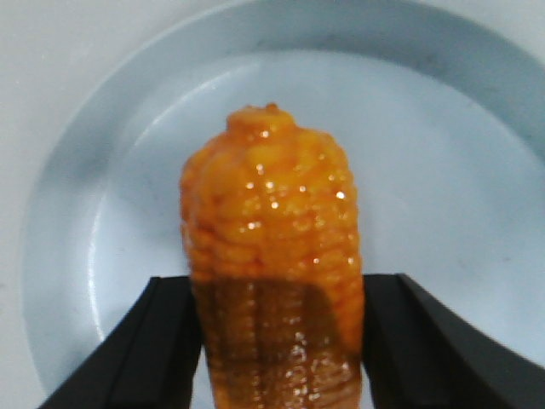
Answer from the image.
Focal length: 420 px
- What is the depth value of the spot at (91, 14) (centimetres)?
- 13.4 centimetres
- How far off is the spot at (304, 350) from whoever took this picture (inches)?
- 3.7 inches
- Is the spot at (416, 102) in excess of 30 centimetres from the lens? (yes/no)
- no
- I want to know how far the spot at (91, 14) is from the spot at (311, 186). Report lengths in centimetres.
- 9.6 centimetres
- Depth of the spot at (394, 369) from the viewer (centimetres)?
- 8.0 centimetres
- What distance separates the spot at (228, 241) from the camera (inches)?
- 3.5 inches
